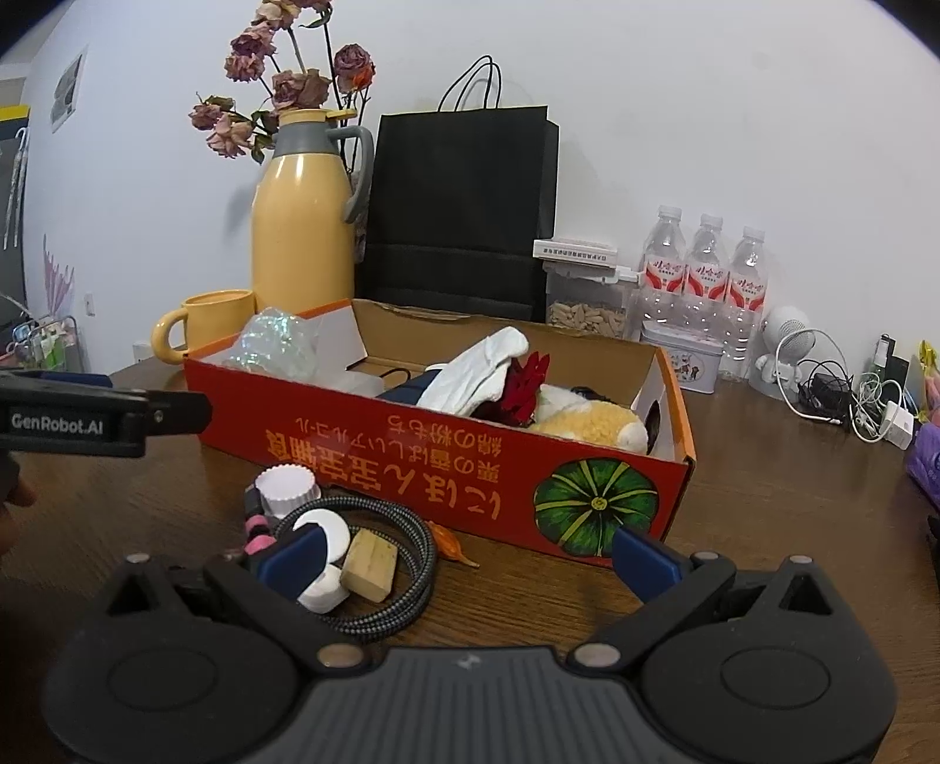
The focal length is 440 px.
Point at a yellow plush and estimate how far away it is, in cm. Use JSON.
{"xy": [598, 422], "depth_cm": 24.3}
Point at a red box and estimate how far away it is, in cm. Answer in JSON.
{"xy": [471, 476], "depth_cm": 21.4}
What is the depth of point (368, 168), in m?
0.45
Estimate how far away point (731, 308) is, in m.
0.51
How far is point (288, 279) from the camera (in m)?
0.47
